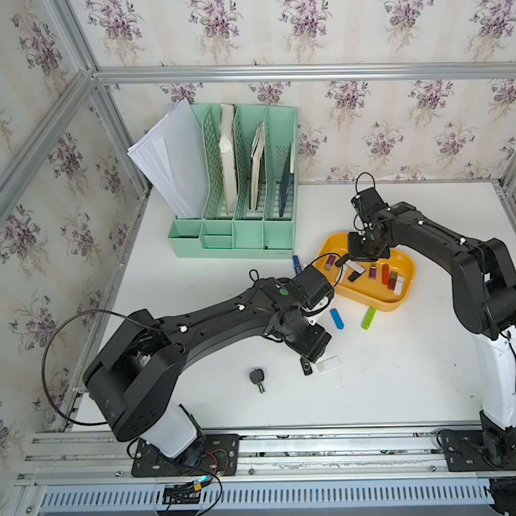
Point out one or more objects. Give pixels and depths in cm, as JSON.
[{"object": "black round key usb", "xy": [256, 376], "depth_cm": 81.5}, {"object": "dark pen in organizer", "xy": [281, 208], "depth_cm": 112.2}, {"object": "white book in organizer", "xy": [230, 200], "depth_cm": 107.5}, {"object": "white translucent usb drive", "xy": [330, 362], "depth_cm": 86.7}, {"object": "white slim usb drive", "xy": [359, 355], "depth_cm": 88.2}]
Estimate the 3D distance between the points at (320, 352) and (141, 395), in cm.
39.0
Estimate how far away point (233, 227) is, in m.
1.017
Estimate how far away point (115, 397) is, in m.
0.441
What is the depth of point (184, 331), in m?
0.473
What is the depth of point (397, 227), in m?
0.729
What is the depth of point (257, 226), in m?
1.021
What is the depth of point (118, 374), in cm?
45.9
